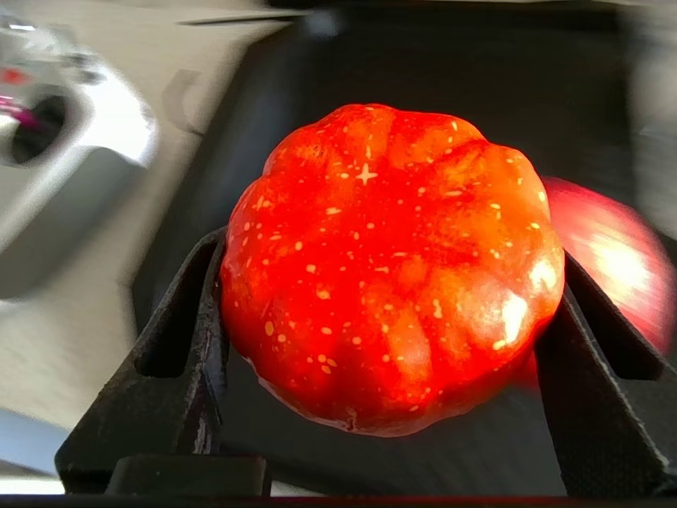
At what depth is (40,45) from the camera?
0.303m

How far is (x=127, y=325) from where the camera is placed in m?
0.274

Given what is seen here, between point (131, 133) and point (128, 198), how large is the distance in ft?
0.159

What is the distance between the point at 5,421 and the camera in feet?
0.817

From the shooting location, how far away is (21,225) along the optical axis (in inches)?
10.25

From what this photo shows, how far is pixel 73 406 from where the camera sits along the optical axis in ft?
0.835

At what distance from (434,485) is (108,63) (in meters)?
0.400

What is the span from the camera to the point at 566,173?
0.274 meters

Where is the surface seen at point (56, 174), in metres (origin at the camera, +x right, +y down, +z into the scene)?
(-0.165, -0.046, 0.264)

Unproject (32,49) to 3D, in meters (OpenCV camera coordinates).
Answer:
(-0.205, -0.137, 0.302)

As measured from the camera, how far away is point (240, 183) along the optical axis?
29.6 cm

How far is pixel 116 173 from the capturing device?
292 millimetres

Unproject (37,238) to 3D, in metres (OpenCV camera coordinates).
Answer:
(-0.181, -0.010, 0.272)

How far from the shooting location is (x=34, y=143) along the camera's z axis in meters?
0.276

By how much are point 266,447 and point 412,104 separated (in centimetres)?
23.9

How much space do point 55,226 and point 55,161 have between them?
0.041 m

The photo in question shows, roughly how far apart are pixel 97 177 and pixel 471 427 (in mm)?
260
